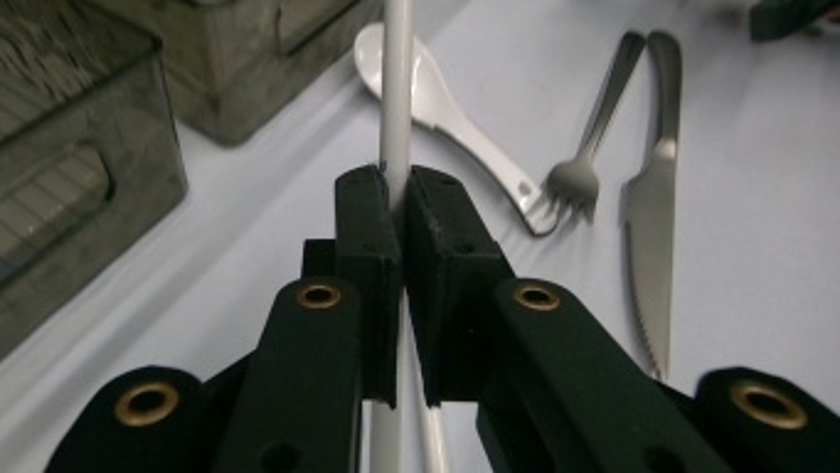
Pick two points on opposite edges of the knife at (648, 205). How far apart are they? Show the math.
Real size ≈ 2.1 cm
Edges: (626, 205), (672, 207)
Size in pixels = √((672 − 626)² + (207 − 205)²) = 46 px
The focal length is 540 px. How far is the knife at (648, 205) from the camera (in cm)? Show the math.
Distance = focal length × real size ÷ size in pixels = 540 × 2.1 ÷ 46 = 24.7 cm
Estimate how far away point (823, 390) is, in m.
0.196
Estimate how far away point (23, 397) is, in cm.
17.8
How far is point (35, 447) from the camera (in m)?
0.170
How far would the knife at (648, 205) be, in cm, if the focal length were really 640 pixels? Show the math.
Distance = focal length × real size ÷ size in pixels = 640 × 2.1 ÷ 46 = 29.2 cm
